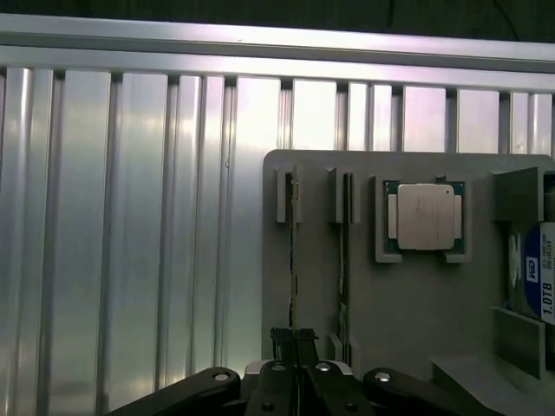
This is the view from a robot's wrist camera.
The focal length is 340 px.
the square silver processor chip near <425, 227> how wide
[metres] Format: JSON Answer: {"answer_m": 0.038}
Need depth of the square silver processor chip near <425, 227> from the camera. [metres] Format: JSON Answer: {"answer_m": 0.220}
